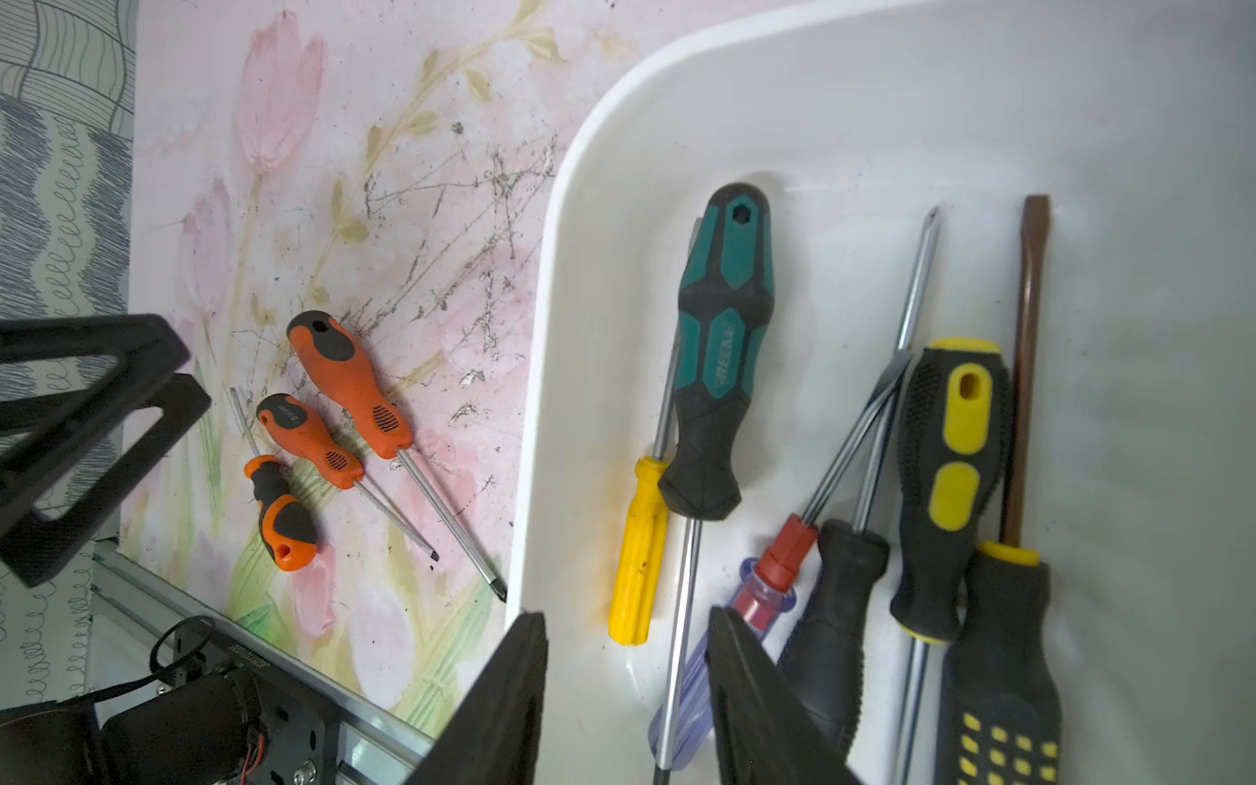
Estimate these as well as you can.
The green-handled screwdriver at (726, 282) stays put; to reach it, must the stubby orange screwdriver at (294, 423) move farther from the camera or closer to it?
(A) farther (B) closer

(B) closer

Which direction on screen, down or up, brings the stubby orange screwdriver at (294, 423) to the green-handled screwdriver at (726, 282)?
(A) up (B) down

(A) up

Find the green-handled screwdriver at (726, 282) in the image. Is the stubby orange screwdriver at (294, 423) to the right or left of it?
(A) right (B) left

(B) left

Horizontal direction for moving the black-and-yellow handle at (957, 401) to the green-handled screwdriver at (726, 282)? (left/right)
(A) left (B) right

(A) left

